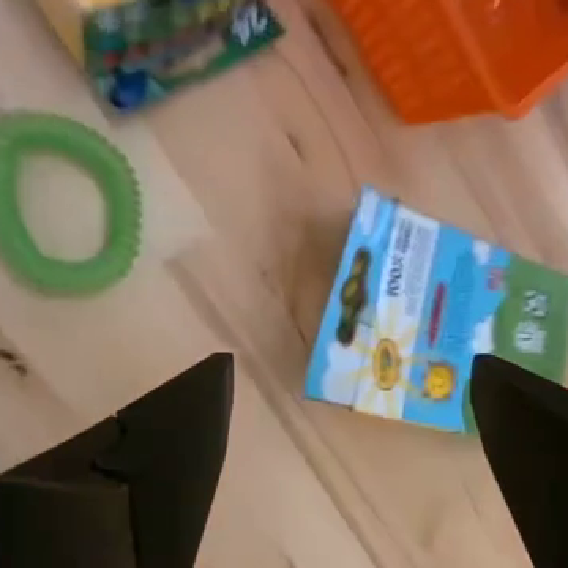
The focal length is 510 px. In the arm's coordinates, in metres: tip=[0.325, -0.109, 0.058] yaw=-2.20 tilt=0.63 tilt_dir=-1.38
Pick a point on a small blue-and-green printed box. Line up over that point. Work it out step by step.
Small blue-and-green printed box: at (433, 322)
Spot straight below the gripper: (234, 356)
Error right in the image ≈ 0.068 m
Error up in the image ≈ 0.012 m
Image right, in the arm's axes = (cos(yaw), sin(yaw)) = (cos(-2.20), sin(-2.20)) = (-0.589, -0.808)
Image up, in the arm's axes = (-sin(yaw), cos(yaw)) = (0.808, -0.589)
Move = error right × image right + error up × image up = 0.068 × (-0.589, -0.808) + 0.012 × (0.808, -0.589) = (-0.030, -0.062) m
Target = tip + move = (0.325, -0.109) + (-0.030, -0.062) = (0.295, -0.171) m
Distance to move = √((-0.030)² + (-0.062)²) = 0.069 m
Lined up before the move (within 0.02 m)? 0.069 ≥ 0.02, so no
